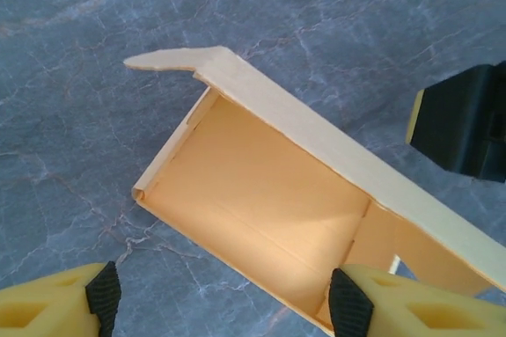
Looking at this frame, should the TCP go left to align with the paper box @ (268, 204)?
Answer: nope
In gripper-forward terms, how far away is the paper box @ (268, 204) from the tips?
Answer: roughly 0.131 m
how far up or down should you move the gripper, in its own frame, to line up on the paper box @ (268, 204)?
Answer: 0.065 m down
